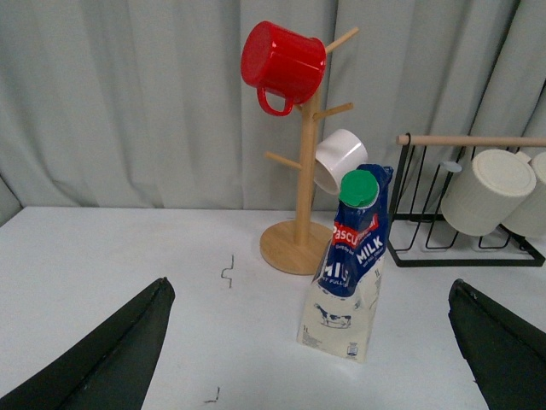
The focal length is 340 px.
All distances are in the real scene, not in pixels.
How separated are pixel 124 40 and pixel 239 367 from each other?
43.3 centimetres

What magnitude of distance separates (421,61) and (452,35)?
4.8 cm

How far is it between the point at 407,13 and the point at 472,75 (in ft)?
0.45

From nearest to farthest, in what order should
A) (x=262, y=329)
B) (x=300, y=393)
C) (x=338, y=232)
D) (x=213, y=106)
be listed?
(x=338, y=232) < (x=300, y=393) < (x=262, y=329) < (x=213, y=106)

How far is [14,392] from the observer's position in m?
0.06

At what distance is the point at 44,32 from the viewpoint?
432 mm

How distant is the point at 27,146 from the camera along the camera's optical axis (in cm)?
53.2

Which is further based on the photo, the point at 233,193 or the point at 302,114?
the point at 233,193

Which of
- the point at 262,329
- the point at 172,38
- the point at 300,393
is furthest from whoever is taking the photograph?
the point at 172,38

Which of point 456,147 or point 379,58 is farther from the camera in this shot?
point 456,147

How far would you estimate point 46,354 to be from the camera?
0.36 m

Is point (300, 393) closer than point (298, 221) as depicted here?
Yes

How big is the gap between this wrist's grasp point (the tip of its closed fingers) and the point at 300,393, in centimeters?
28.2

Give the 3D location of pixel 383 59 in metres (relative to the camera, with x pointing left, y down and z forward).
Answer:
(-0.150, -0.203, 0.457)

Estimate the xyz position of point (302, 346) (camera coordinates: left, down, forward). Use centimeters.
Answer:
(-3.3, 15.3, 38.2)

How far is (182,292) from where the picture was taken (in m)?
0.45

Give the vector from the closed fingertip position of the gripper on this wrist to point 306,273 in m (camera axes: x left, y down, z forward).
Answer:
(-0.038, 0.067, 0.373)

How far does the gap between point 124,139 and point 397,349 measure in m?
0.48

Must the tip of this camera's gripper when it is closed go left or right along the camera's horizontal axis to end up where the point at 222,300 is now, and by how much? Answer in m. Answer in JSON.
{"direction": "left", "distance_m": 0.074}

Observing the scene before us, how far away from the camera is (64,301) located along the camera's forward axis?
428mm

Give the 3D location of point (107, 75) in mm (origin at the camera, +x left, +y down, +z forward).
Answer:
(230, -187, 470)

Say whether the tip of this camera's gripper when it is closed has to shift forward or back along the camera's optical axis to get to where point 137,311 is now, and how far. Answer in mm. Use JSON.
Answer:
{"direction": "back", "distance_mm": 20}

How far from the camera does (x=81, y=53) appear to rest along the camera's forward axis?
447 millimetres

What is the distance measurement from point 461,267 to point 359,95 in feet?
0.98

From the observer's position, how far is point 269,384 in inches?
13.42

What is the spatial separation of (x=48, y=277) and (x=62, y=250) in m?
0.06

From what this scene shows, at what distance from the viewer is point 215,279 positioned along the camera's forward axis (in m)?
0.47
